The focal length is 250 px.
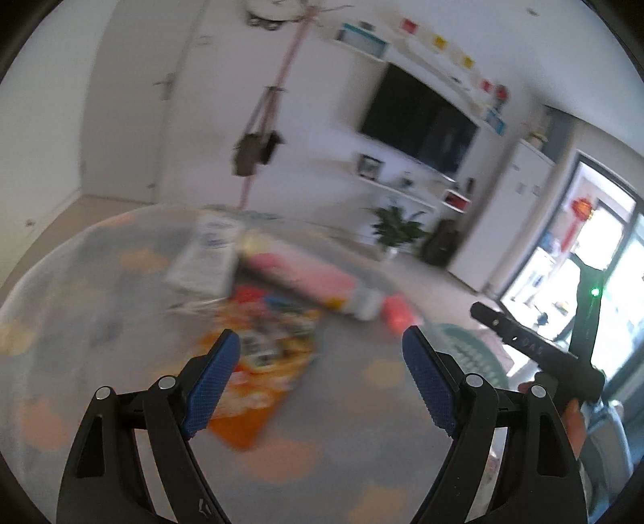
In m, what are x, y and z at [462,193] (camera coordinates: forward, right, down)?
(2.079, 1.368, -0.715)

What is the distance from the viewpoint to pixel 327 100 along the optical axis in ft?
4.471

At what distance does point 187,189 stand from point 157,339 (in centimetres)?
169.5

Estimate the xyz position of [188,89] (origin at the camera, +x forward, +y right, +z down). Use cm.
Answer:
(108.7, -84.4, -111.2)

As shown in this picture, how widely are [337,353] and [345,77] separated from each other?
66.22 inches

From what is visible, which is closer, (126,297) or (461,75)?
(126,297)

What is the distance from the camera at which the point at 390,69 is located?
1.234 meters

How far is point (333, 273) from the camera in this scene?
0.269m

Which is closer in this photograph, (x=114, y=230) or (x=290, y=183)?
(x=114, y=230)

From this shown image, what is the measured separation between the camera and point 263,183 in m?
1.647

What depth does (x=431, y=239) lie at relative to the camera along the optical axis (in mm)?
2323

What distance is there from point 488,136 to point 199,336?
102.69 inches

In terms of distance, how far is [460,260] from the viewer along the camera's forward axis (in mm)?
2279

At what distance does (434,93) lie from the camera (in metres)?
1.382

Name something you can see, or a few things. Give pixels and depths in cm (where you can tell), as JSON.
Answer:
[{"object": "blurred orange snack bag", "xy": [258, 375]}, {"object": "white cap", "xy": [368, 304], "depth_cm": 26.4}, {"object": "white paper sheet", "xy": [209, 254], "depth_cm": 23.0}, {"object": "small red-orange packet", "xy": [397, 312], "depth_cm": 30.6}]

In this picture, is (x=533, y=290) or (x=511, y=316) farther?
(x=533, y=290)

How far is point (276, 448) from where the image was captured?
144 mm

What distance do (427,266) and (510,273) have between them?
3.389 feet
